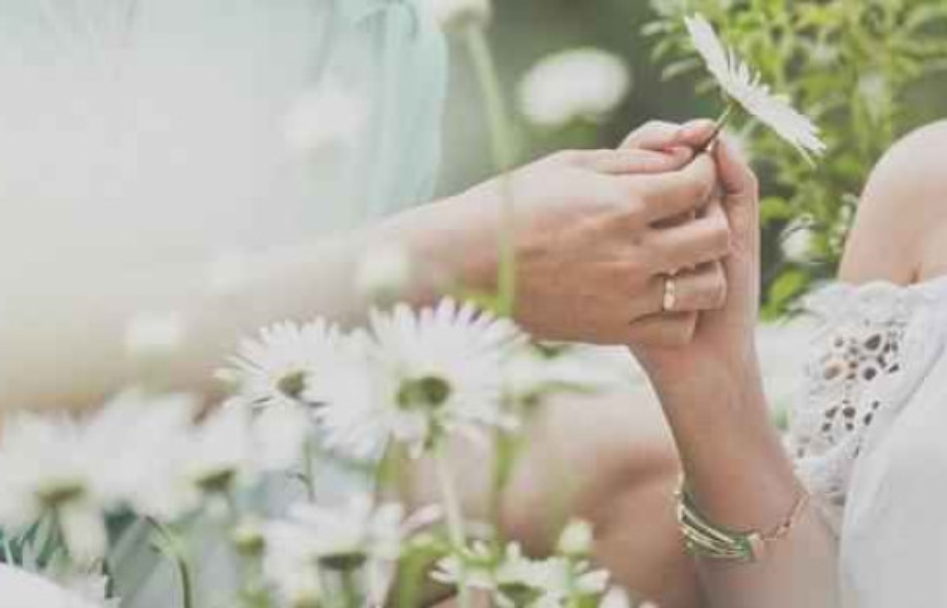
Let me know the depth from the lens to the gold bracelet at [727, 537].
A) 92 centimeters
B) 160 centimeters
B) 160 centimeters
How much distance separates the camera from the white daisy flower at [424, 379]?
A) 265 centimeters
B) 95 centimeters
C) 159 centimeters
B) 95 centimeters
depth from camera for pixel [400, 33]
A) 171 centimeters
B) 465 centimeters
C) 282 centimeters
A) 171 centimeters
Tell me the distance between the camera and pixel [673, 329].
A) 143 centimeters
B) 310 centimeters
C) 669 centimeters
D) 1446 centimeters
A) 143 centimeters
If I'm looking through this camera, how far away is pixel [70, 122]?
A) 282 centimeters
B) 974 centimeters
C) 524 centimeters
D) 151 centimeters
D) 151 centimeters
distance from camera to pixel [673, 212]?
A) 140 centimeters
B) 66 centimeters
A) 140 centimeters
